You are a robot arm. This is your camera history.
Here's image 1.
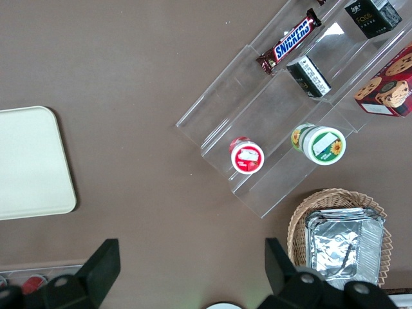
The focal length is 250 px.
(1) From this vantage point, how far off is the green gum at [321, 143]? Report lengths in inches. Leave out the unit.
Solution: 13.7
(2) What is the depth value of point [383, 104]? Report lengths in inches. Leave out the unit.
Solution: 13.7
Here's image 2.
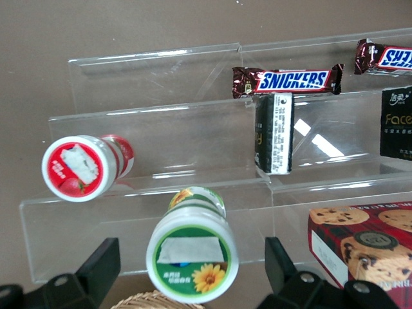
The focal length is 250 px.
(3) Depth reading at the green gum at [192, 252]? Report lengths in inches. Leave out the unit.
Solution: 5.6
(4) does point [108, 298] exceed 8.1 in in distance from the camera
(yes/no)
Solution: yes
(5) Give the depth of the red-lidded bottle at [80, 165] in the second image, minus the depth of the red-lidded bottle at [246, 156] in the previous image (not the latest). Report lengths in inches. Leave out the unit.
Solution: -8.5
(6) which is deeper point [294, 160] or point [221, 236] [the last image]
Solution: point [294, 160]
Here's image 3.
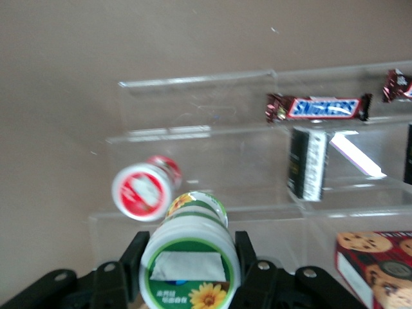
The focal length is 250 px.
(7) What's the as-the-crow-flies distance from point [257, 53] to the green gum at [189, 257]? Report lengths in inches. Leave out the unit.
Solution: 13.3
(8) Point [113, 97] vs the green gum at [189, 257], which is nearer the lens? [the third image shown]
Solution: green gum at [189, 257]
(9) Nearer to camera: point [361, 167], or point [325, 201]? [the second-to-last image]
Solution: point [325, 201]
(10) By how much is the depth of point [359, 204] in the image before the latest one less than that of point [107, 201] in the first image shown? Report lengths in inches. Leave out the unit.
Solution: 15.5
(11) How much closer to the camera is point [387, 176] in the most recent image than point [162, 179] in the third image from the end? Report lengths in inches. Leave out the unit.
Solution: 8.5
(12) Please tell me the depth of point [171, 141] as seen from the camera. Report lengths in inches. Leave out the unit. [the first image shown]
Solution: 23.0
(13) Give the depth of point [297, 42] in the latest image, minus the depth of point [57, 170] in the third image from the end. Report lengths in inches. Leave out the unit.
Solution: -8.8
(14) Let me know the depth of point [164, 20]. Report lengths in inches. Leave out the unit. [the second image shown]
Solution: 13.8
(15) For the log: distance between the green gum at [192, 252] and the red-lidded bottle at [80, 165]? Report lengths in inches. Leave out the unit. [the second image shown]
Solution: 4.7
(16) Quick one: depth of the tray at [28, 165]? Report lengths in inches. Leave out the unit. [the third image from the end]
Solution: 23.5
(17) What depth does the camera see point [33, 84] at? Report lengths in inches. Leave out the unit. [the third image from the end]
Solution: 22.0
